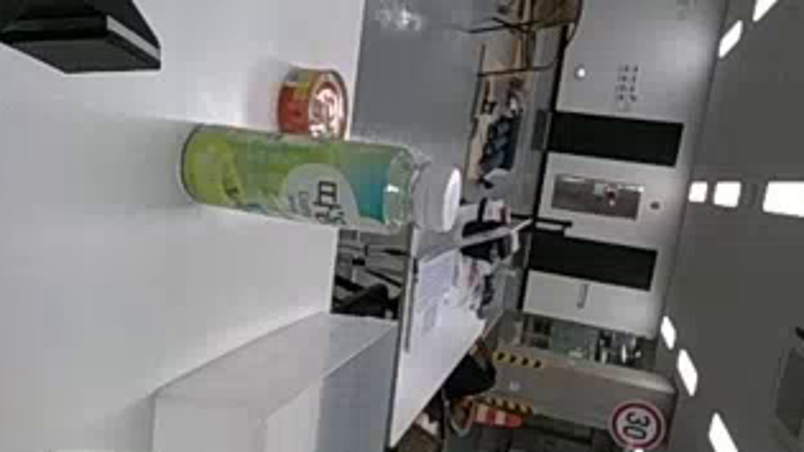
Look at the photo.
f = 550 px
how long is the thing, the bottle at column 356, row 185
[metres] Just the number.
0.180
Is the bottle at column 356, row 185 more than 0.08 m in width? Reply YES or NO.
NO
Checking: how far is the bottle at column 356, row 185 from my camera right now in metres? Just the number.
0.325
